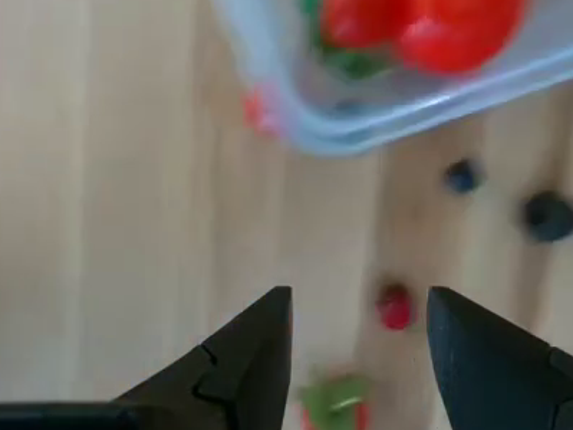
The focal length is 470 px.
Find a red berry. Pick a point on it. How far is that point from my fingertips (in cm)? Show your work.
Where the fingertips would meet: pixel (369, 311), depth ≈ 11.0 cm
Red berry: pixel (395, 308), depth ≈ 21.2 cm
Ahead = object depth − fingertip depth = 21.2 − 11.0 = 10.2 cm
Right of the fingertips ≈ 2.1 cm
Down from the fingertips ≈ 1.6 cm
Total distance = √(ahead² + right² + down²) = √(10.2² + 2.1² + 1.6²) = 10.5 cm
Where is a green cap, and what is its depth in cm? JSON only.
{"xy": [333, 401], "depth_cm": 23.2}
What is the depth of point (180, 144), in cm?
21.0
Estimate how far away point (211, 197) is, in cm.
21.4
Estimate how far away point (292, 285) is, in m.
0.222
